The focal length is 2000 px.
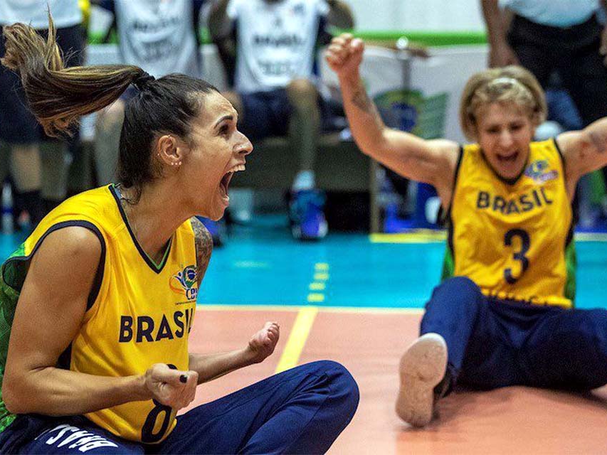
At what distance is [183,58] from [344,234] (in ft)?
6.01

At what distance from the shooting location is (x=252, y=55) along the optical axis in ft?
46.3

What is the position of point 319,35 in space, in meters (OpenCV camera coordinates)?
(0.12, -1.38, 14.32)

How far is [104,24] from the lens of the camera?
69.7ft

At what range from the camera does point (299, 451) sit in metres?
4.39

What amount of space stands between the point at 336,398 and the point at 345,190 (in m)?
10.5

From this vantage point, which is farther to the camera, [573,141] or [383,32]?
[383,32]

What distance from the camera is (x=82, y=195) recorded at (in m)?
4.26

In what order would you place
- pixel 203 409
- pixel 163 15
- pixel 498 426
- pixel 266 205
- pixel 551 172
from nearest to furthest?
pixel 203 409 < pixel 498 426 < pixel 551 172 < pixel 163 15 < pixel 266 205

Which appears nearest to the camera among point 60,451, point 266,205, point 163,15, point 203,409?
point 60,451

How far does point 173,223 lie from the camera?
439 cm

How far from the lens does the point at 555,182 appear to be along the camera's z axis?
7134 millimetres

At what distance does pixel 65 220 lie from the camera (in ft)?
13.2

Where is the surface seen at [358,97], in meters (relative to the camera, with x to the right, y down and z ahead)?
(0.19, -0.45, 7.00)

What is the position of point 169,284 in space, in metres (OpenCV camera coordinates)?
(-0.29, 0.12, 4.38)

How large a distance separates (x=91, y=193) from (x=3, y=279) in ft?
1.04

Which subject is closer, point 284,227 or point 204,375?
point 204,375

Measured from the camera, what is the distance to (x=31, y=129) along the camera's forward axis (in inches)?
458

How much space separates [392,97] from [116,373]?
11.3m

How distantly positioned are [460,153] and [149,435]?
317 centimetres

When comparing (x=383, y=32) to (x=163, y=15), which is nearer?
(x=163, y=15)

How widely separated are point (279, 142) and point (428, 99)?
181 centimetres

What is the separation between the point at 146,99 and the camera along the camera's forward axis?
4.28m
